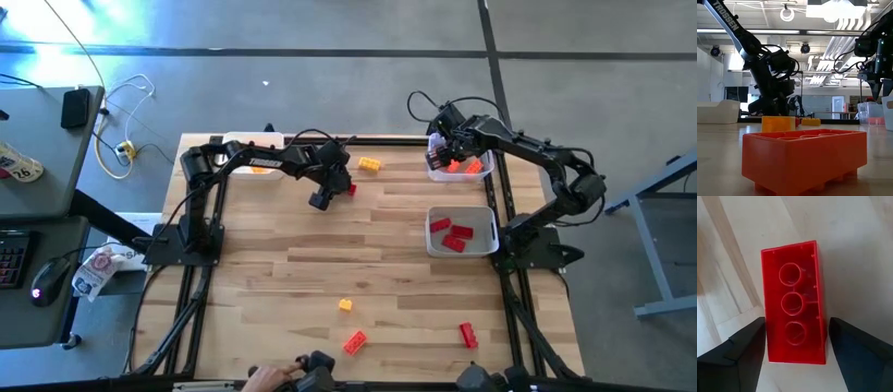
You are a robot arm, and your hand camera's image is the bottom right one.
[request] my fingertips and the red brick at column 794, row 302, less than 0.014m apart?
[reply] no
